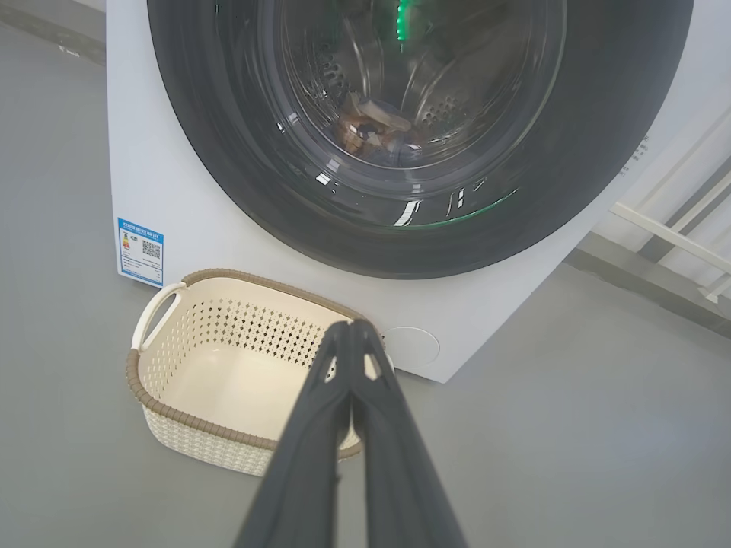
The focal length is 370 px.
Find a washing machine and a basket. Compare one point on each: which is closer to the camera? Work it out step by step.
Washing machine: at (291, 138), depth: about 40.7 cm
Basket: at (220, 362), depth: about 54.8 cm
Comparison: 40.7 < 54.8
Closer: washing machine
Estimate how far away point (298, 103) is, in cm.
41.3
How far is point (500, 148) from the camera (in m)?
0.405
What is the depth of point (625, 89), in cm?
31.7
